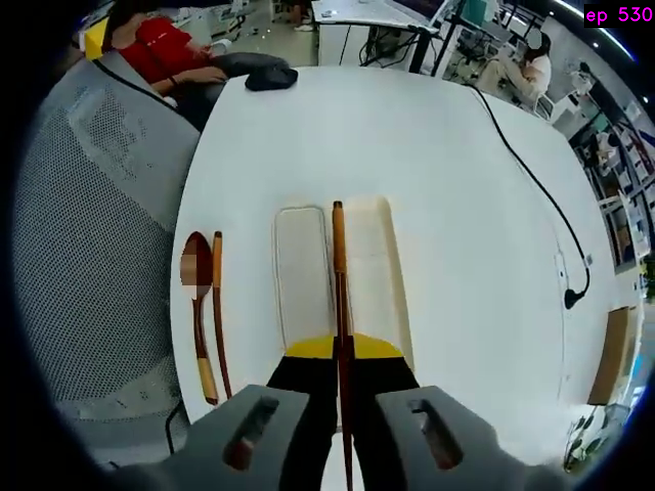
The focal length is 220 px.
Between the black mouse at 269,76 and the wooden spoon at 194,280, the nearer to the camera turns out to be the wooden spoon.
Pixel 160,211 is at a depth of 20.7 cm.
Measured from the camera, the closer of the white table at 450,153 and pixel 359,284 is pixel 359,284.
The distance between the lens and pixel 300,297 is 19.7 cm.
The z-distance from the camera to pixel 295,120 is 27.7 cm.
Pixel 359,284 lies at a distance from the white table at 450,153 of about 23.8 cm.
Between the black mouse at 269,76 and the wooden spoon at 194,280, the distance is 34.3 cm.
